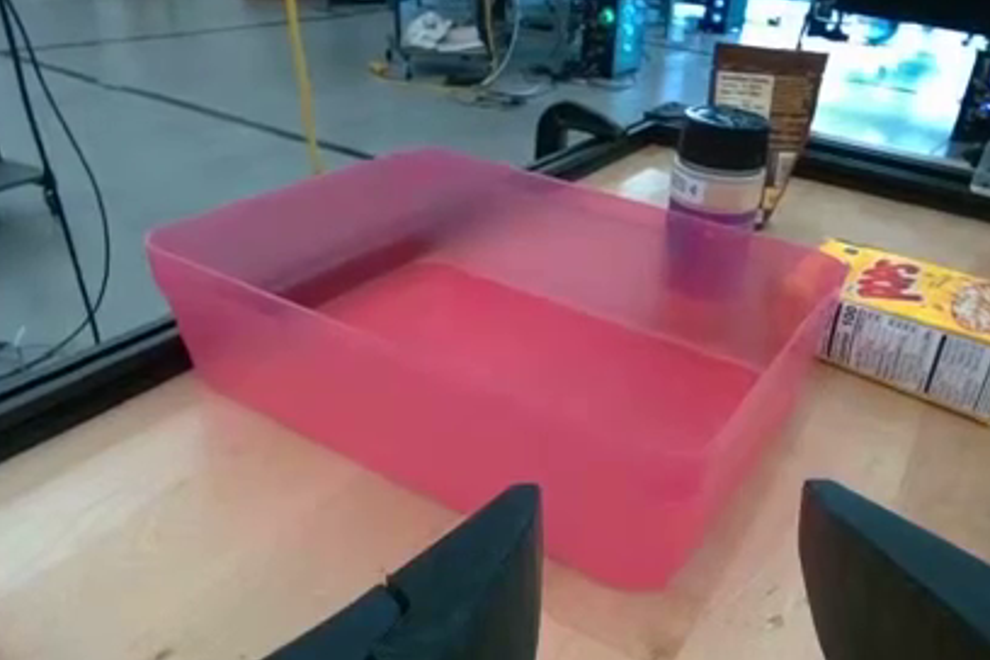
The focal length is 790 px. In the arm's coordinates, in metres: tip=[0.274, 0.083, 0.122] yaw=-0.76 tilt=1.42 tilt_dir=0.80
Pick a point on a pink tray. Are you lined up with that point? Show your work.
Pink tray: pixel (503, 331)
Where the gripper would land if it went straight down: below the picture
Error right in the picture ≈ -0.049 m
Error up in the picture ≈ 0.286 m
Picture right, in the arm's axes = (cos(yaw), sin(yaw)) = (cos(-0.76), sin(-0.76)) = (0.725, -0.689)
Picture up, in the arm's axes = (-sin(yaw), cos(yaw)) = (0.689, 0.725)
Move = error right · picture right + error up · picture up = -0.049 · (0.725, -0.689) + 0.286 · (0.689, 0.725) = (0.162, 0.241) m
Target = tip + move = (0.274, 0.083) + (0.162, 0.241) = (0.436, 0.324) m
Length of the move = √(0.162² + 0.241²) = 0.290 m
Lined up (within 0.02 m)? 0.290 ≥ 0.02, so no
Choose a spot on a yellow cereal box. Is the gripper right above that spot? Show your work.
Yellow cereal box: pixel (935, 326)
Where the gripper would land if it went straight down: below the picture
Error right in the picture ≈ 0.153 m
Error up in the picture ≈ 0.242 m
Picture right, in the arm's axes = (cos(yaw), sin(yaw)) = (cos(-0.76), sin(-0.76)) = (0.725, -0.689)
Picture up, in the arm's axes = (-sin(yaw), cos(yaw)) = (0.689, 0.725)
Move = error right · picture right + error up · picture up = 0.153 · (0.725, -0.689) + 0.242 · (0.689, 0.725) = (0.278, 0.070) m
Target = tip + move = (0.274, 0.083) + (0.278, 0.070) = (0.552, 0.153) m
Length of the move = √(0.278² + 0.070²) = 0.287 m
Lined up (within 0.02 m)? 0.287 ≥ 0.02, so no
